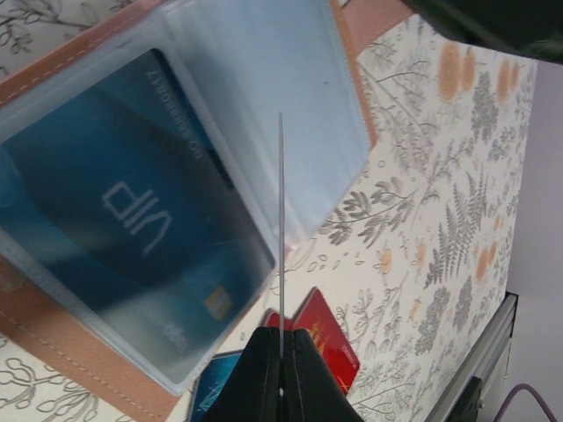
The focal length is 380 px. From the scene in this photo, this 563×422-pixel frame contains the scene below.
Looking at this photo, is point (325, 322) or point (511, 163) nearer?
point (325, 322)

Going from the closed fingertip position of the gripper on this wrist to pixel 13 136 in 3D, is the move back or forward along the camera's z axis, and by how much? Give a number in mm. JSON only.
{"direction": "back", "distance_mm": 21}

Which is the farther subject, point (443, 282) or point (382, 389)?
point (443, 282)

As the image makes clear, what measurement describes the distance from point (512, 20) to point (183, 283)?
12.4cm

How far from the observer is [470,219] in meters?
0.364

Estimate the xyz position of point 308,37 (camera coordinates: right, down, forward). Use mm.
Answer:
(10, -63, 138)

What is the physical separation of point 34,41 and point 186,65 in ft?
0.116

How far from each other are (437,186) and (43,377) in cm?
26.6

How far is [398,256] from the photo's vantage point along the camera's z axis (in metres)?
0.254

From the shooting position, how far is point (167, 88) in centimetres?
9.9

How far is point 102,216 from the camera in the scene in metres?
0.091

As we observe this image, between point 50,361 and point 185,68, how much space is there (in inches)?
3.25

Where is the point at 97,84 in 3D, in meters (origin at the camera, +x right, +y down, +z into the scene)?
(-0.042, -0.029, 0.085)

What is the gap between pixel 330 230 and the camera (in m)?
0.187

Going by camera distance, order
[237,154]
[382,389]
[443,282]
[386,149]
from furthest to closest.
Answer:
[443,282], [382,389], [386,149], [237,154]

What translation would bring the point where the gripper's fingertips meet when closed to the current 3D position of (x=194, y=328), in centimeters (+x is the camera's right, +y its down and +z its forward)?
(-2.8, 0.3, 2.4)

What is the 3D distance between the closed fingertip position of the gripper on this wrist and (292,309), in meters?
0.081

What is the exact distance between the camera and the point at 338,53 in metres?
0.151

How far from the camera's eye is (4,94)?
75 mm

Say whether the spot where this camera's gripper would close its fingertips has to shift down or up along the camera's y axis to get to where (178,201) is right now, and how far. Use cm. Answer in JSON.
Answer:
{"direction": "up", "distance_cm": 3.7}

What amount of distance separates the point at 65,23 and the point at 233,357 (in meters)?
0.124

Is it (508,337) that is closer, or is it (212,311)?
(212,311)

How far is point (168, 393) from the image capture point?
12.2 centimetres

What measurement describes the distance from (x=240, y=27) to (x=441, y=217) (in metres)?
0.240

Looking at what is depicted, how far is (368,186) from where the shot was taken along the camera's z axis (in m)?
0.207

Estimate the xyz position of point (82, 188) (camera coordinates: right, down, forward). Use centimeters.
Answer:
(-4.6, -0.5, 8.6)

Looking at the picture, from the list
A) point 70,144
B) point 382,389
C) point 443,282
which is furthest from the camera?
point 443,282
